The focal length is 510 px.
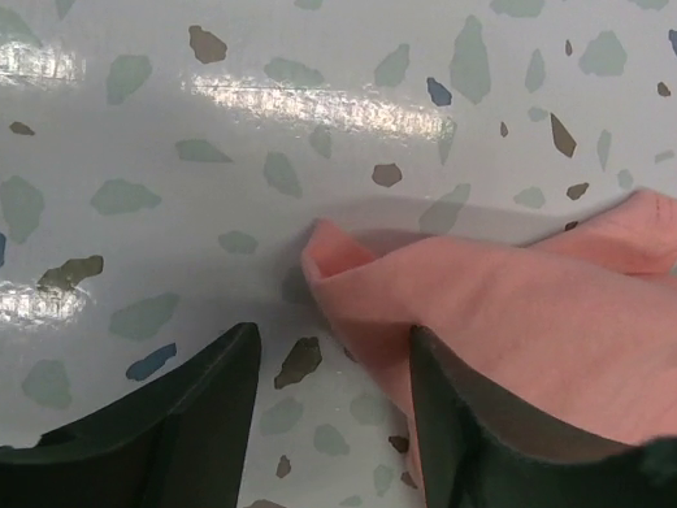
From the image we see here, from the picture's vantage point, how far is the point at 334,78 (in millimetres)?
152

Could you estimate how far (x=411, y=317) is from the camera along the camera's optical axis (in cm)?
14.6

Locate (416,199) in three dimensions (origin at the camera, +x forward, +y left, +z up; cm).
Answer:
(16.9, -2.6, 1.8)

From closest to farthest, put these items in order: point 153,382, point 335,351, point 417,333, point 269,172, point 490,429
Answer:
point 490,429
point 153,382
point 417,333
point 269,172
point 335,351

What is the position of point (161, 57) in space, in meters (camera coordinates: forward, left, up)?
(0.137, 0.047, 0.053)

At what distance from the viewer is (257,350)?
142 mm

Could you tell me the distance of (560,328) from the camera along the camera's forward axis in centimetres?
15.2

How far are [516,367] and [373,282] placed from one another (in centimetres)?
5.5

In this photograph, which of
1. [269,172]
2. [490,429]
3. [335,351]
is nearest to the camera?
[490,429]

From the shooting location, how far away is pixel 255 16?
0.14m

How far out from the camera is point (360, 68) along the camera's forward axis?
15.4cm

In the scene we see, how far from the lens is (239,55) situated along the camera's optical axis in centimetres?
14.3

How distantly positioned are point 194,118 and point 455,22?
0.09 meters

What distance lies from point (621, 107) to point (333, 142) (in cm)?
11.6

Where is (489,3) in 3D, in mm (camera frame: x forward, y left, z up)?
(162, -49, 82)

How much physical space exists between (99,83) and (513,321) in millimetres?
134

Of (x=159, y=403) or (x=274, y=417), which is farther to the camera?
(x=274, y=417)

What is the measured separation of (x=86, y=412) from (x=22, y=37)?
0.10 meters

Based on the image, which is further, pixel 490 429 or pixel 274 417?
pixel 274 417

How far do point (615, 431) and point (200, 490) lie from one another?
0.481 ft

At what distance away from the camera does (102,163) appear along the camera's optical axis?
0.454 ft

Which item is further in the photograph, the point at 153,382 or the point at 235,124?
the point at 235,124

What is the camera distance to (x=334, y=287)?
14.0 centimetres
